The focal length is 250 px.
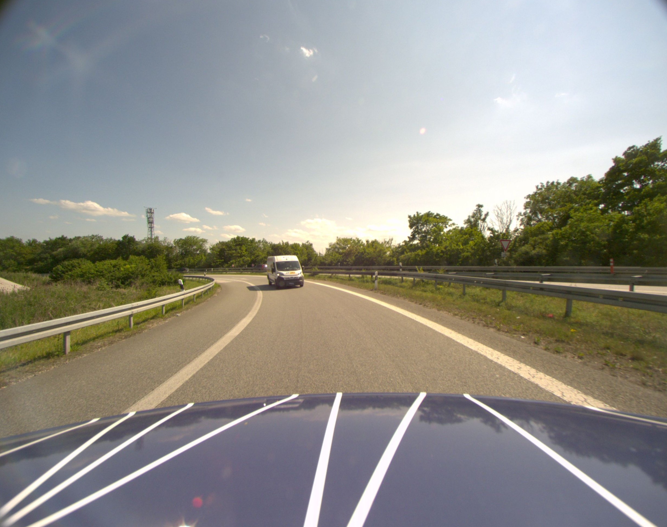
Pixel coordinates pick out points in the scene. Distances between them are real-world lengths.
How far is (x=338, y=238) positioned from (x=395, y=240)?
14.1m

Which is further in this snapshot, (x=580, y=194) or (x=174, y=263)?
(x=174, y=263)

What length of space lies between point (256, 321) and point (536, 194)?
101 ft

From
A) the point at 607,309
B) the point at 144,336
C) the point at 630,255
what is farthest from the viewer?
the point at 630,255

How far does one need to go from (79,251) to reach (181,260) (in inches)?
1328

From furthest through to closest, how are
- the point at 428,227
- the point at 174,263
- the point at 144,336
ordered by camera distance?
the point at 174,263 > the point at 428,227 > the point at 144,336

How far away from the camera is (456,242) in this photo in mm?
30296

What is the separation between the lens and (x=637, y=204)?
1687 centimetres

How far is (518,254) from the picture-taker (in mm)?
19394

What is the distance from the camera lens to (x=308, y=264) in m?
53.5

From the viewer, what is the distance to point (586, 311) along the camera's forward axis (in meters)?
6.12

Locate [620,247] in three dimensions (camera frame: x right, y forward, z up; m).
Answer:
(17.82, 14.95, 0.98)

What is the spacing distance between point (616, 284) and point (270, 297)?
1382 centimetres

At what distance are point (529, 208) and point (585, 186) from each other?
4.64m

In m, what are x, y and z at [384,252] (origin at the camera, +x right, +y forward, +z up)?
(7.83, 37.42, 1.60)

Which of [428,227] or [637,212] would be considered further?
[428,227]

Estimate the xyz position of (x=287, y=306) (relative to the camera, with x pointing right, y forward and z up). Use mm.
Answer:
(-1976, 10606, -1860)

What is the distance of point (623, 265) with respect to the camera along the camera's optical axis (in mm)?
14222

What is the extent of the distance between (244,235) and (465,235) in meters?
67.5

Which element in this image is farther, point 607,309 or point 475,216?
point 475,216

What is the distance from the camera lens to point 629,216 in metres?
16.9

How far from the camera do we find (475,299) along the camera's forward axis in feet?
29.3

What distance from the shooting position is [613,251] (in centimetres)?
1523
